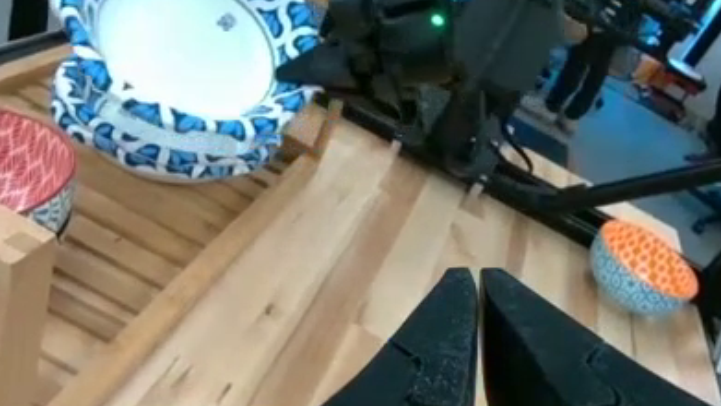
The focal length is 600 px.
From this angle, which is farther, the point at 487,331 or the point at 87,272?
the point at 87,272

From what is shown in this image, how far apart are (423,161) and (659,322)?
13.11 inches

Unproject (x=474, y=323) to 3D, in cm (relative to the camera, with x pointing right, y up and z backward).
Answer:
(1.6, -1.6, -8.0)

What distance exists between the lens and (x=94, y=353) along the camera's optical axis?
37.4 centimetres

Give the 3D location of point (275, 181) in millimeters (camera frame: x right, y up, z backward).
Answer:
(-80, 21, -585)

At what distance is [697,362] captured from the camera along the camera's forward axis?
61.5 cm

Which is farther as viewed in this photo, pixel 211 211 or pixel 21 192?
pixel 211 211

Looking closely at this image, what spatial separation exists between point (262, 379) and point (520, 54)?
267mm

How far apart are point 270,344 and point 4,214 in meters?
0.246

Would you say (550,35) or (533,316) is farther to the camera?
(550,35)

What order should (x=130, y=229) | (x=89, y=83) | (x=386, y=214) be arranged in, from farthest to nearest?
(x=386, y=214)
(x=130, y=229)
(x=89, y=83)

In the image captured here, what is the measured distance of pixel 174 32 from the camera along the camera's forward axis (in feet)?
1.569

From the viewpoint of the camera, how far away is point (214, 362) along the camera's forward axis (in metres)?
0.403

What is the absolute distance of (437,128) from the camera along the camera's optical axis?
27.84 inches

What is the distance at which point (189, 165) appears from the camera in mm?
435

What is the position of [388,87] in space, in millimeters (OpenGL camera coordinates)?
(22, 89, -462)

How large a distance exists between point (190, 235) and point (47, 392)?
16.6 centimetres

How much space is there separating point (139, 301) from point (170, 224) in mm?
85

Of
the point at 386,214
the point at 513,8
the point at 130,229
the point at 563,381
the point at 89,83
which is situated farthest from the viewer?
the point at 386,214

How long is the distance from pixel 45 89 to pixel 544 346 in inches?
23.01

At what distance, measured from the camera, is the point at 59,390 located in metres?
0.347

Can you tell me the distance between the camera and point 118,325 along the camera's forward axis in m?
0.397

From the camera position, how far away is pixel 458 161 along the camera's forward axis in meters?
0.713
